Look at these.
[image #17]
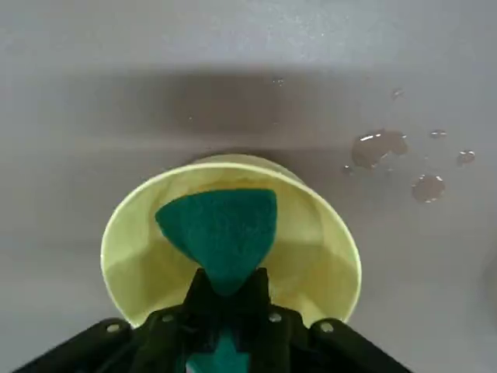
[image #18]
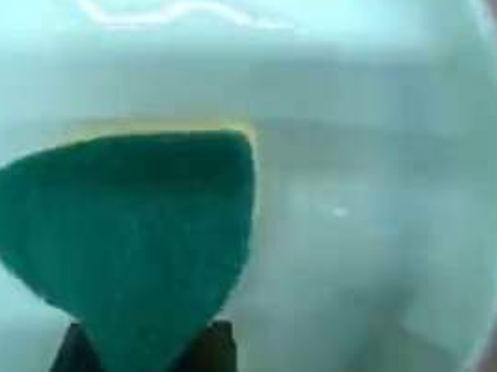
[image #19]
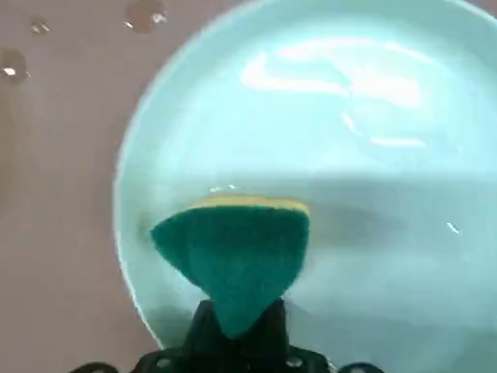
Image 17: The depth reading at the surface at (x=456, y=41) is 14 cm.
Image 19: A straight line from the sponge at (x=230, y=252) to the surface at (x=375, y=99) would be 8 cm long.
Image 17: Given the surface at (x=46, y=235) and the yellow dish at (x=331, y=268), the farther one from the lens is the surface at (x=46, y=235).
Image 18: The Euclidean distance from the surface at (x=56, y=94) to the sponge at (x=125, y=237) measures 5 cm.
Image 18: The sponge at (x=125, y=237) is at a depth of 13 cm.
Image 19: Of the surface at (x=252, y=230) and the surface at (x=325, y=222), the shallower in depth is the surface at (x=252, y=230).
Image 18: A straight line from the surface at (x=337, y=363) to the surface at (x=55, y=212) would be 8 cm long.
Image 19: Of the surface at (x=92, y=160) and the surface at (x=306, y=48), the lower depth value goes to the surface at (x=306, y=48).
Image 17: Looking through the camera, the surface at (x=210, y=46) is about 14 cm away.
